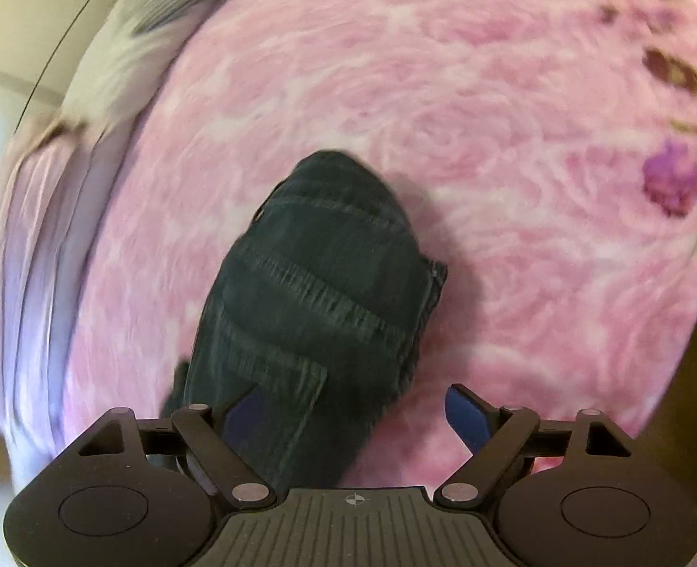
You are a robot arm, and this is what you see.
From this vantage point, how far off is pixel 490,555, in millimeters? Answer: 38 millimeters
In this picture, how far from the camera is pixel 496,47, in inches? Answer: 8.8 inches
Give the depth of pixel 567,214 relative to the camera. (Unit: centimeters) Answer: 19.8 centimeters
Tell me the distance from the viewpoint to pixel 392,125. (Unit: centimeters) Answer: 27.6 centimeters
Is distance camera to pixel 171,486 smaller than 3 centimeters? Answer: no
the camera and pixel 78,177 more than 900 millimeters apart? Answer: no
